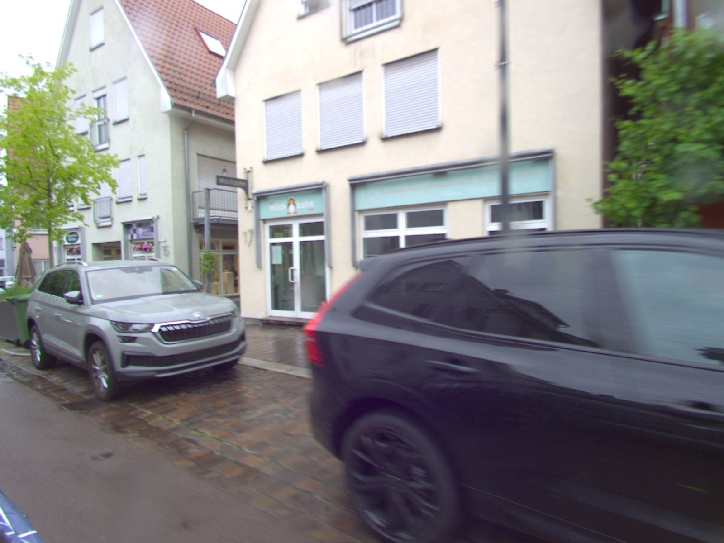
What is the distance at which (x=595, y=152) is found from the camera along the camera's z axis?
22.9ft

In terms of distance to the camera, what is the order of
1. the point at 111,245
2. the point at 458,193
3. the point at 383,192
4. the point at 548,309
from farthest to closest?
the point at 111,245 > the point at 383,192 > the point at 458,193 > the point at 548,309

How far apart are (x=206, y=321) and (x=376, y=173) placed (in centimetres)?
468

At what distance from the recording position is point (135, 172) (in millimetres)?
15199

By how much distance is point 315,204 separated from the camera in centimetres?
980

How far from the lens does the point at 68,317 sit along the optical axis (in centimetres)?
582

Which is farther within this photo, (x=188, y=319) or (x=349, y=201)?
(x=349, y=201)

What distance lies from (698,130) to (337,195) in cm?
608

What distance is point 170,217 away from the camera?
1425 cm

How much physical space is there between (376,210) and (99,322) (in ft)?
18.1

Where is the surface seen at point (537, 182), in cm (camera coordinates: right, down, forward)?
(285, -141, 743)

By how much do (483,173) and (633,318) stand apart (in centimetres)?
637

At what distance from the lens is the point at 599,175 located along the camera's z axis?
22.9 ft

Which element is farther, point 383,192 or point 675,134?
point 383,192

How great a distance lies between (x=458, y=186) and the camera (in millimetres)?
8112

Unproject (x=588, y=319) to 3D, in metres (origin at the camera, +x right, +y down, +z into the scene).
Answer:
(0.96, 0.20, 1.95)

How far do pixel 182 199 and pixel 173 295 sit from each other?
9.39m

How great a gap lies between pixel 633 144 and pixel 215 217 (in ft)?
38.1

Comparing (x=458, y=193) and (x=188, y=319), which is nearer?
(x=188, y=319)

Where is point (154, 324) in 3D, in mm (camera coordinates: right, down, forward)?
(-2333, 574, 5005)

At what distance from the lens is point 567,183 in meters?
7.10

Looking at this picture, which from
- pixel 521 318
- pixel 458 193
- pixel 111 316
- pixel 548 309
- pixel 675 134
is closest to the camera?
pixel 548 309

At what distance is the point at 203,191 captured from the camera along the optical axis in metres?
15.3
